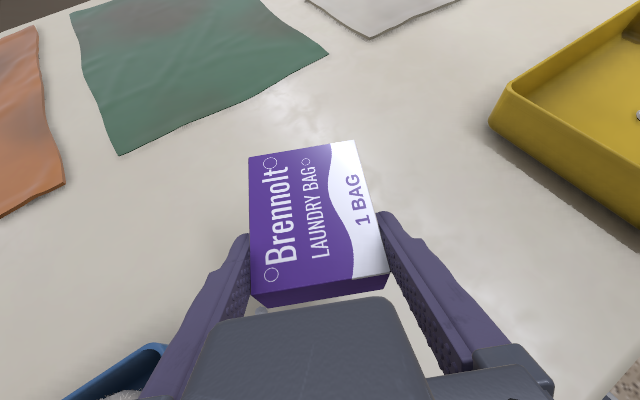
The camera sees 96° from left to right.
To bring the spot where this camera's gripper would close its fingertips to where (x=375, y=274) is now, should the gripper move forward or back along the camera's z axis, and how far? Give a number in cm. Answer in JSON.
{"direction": "back", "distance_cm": 3.3}

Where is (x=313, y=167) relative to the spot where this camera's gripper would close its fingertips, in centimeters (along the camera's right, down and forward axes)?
(-0.1, -4.0, 0.1)

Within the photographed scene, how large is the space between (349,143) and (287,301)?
3.85 inches

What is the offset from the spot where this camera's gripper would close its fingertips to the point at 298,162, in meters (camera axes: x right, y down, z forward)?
(-0.010, -0.043, 0.004)

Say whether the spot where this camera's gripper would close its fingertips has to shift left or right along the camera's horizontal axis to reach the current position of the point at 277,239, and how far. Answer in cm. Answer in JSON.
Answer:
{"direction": "left", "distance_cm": 1.9}

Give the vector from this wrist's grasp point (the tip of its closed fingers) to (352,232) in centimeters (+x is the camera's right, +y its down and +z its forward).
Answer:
(1.9, -0.4, -2.2)

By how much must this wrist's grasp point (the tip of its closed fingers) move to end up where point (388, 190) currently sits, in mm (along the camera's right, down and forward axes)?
(70, -30, 116)

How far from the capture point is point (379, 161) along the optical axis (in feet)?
0.991

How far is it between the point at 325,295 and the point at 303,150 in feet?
0.280

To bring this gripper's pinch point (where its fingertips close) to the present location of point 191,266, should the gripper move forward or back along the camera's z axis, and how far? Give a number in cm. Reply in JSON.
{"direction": "forward", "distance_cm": 9.2}

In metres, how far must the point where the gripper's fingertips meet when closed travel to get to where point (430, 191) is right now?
0.159

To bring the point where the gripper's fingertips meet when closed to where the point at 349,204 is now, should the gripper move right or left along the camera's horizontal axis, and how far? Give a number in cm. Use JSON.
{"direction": "right", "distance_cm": 1.8}

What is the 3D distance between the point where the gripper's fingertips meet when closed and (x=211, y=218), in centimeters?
15.6

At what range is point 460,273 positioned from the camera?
0.237m

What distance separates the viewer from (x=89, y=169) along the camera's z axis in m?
0.331

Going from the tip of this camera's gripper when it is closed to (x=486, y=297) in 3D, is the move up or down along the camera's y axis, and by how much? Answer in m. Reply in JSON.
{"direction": "down", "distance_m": 0.056}

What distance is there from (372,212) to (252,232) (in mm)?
64

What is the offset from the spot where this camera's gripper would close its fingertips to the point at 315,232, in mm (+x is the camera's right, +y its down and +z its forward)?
(0, -4, -20)

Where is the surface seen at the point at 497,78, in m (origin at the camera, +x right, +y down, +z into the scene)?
(0.217, -0.149, 0.351)

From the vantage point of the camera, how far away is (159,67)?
422 mm
